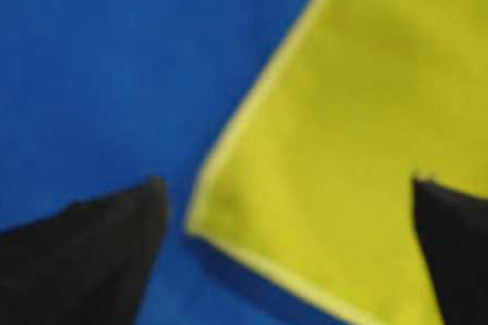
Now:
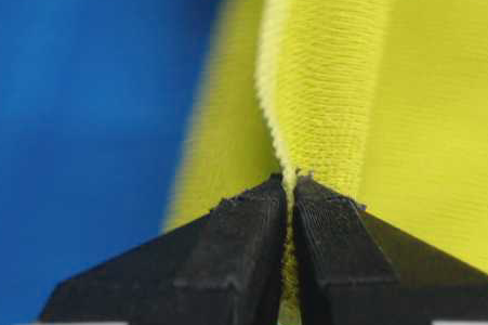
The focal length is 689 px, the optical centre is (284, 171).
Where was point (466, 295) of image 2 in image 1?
on the gripper
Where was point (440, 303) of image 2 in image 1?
on the gripper
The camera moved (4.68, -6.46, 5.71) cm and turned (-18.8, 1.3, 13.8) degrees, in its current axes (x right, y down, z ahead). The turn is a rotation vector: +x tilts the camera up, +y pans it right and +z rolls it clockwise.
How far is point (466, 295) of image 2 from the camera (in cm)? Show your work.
Match in image 1: it moves with the camera, so can't triangulate
Depth ≈ 7.7 cm
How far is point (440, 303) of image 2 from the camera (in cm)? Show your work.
Match in image 1: it moves with the camera, so can't triangulate
Depth ≈ 7.5 cm
